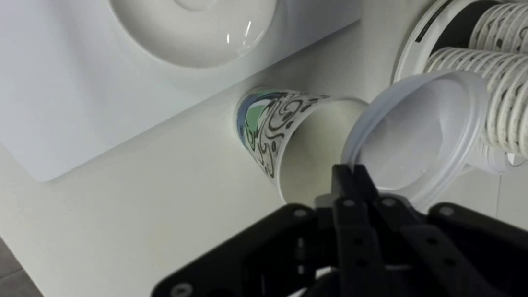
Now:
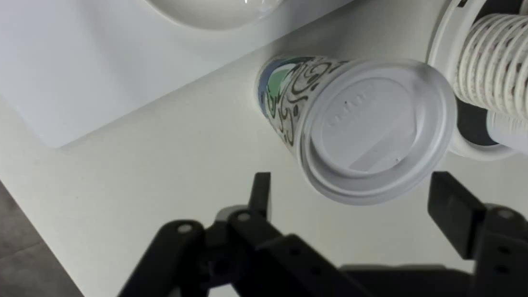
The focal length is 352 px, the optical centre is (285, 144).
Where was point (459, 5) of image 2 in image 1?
[416, 40]
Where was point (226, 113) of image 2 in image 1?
[209, 143]
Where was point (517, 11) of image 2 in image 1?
[467, 45]
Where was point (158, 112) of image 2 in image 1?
[144, 145]
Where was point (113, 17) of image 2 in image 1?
[103, 58]
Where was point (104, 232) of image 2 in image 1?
[89, 264]
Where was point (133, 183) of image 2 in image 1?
[119, 213]
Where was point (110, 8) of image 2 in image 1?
[100, 51]
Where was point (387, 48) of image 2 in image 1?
[355, 79]
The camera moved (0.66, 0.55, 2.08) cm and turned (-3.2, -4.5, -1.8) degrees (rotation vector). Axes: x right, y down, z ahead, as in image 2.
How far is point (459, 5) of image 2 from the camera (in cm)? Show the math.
Match in image 1: (416, 40)
Lens distortion: small
With the camera's turn undone = (416, 40) rotated by (3.2, 4.5, 1.8) degrees = (455, 19)
Shift in y = 19 − 5 = 14 px
Pixels from centre = 19 − 144 = -125 px
Depth = (focal length × move down − pixels from centre × move ahead) / shift = (352 × 0.55 − (-125) × 2.08) / 14 = (193.6 − (-260)) / 14 = 453.6 / 14 = 32.4 cm
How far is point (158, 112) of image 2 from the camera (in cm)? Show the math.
Match in image 1: (144, 145)
Lens distortion: small
With the camera's turn undone = (144, 145) rotated by (3.2, 4.5, 1.8) degrees = (175, 122)
Shift in x = 175 − 158 = 17 px
Pixels from centre = 175 − 285 = -110 px
Depth = (focal length × move right − pixels from centre × move ahead) / shift = (352 × 0.66 − (-110) × 2.08) / 17 = (232.32 − (-228.8)) / 17 = 461.12 / 17 = 27.1 cm
